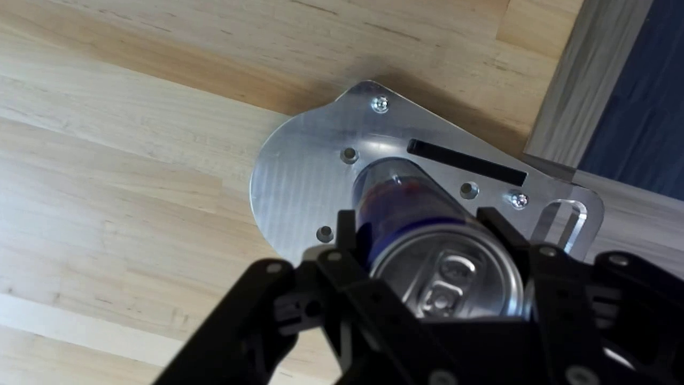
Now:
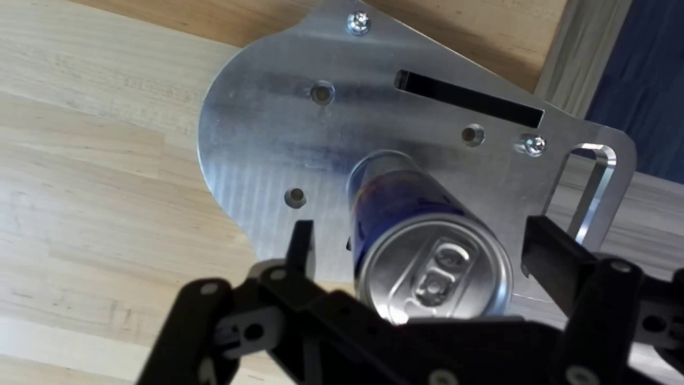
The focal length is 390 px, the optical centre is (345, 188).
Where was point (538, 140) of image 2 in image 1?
[522, 197]
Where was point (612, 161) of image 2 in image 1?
[583, 214]
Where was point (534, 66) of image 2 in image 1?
[523, 133]
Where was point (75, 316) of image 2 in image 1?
[144, 319]
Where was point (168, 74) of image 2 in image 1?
[227, 133]
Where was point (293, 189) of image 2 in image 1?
[323, 226]
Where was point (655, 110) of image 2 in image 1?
[661, 130]
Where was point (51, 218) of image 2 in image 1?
[129, 241]
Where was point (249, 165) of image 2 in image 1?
[290, 208]
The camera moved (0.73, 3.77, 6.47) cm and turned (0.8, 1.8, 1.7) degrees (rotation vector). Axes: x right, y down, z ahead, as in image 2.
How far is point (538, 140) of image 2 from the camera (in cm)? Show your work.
In image 1: (522, 197)
Lens distortion: small
Without the rotation = (522, 197) rotated by (-0.8, -1.8, -1.7) degrees = (508, 197)
Parallax in y = 197 − 140 = 57 px
Pixels from centre = 197 − 188 = 9 px
Depth = (focal length × move down − pixels from centre × move ahead) ÷ parallax = (390 × 3.77 − 9 × 6.47) ÷ 57 = (1470.3 − 58.23) ÷ 57 = 1412.07 ÷ 57 = 24.8 cm
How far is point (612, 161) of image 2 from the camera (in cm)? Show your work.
In image 1: (583, 214)
Lens distortion: small
Without the rotation = (583, 214) rotated by (-0.8, -1.8, -1.7) degrees = (567, 212)
Parallax in y = 212 − 161 = 51 px
Pixels from centre = 212 − 188 = 24 px
Depth = (focal length × move down − pixels from centre × move ahead) ÷ parallax = (390 × 3.77 − 24 × 6.47) ÷ 51 = (1470.3 − 155.28) ÷ 51 = 1315.02 ÷ 51 = 25.8 cm
